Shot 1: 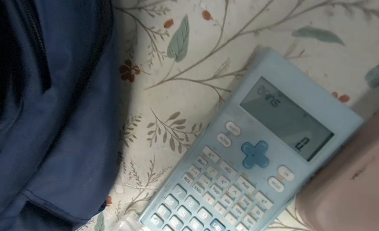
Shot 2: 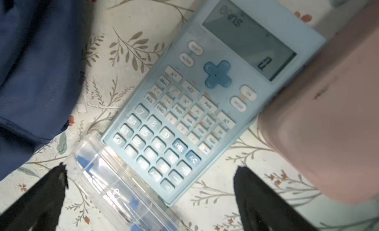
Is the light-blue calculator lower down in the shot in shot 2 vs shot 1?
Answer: No.
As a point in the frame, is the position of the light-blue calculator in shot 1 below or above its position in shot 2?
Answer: Below.
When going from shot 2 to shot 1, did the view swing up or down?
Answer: Up.
